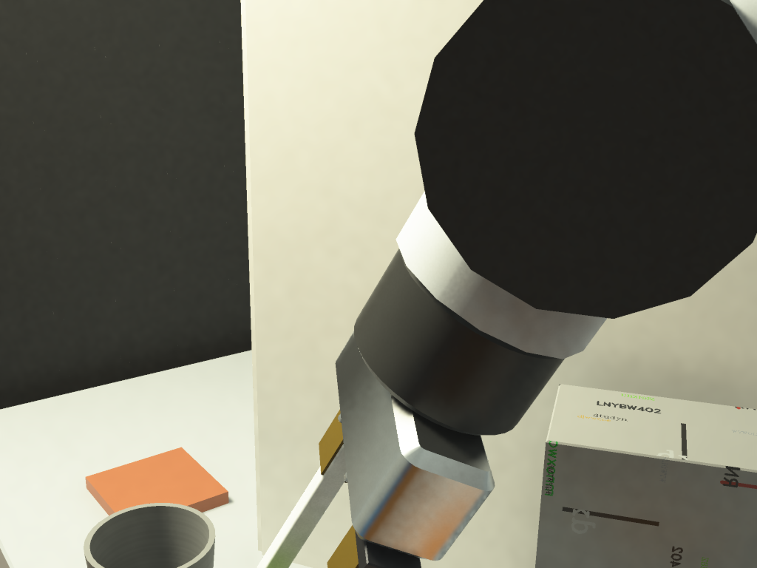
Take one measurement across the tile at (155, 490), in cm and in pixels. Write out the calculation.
True size: about 8.0 cm
Edges: (102, 507), (209, 474)
Size in pixels = sqrt((209 - 102)^2 + (507 - 474)^2) = 112 px
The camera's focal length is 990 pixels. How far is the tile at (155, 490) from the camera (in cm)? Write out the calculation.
Depth = focal length * true size / size in pixels = 990 * 8.0 / 112 = 70.7 cm
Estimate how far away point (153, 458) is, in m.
0.759
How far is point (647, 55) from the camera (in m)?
0.255
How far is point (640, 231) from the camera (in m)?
0.271
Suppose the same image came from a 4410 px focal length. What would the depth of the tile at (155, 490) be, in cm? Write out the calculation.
Depth = focal length * true size / size in pixels = 4410 * 8.0 / 112 = 315.0 cm
